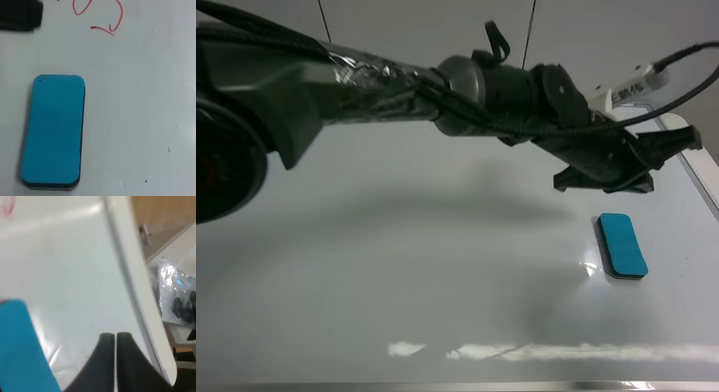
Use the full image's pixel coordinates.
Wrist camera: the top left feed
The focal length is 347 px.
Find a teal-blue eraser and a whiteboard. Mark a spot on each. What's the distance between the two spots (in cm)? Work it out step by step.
Teal-blue eraser: at (53, 132), depth ≈ 37.2 cm
Whiteboard: at (169, 99), depth ≈ 40.7 cm
Gap across the image ≈ 13.6 cm
Depth gap = 40.7 - 37.2 = 3.5 cm
Straight-line distance = √(gap across the image² + depth gap²) = √(13.6² + 3.5²) = 14.0 cm
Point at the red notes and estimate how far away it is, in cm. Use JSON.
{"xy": [92, 5], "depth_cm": 47.2}
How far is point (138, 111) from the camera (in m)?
0.398
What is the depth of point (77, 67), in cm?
42.8
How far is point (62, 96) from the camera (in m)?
0.396
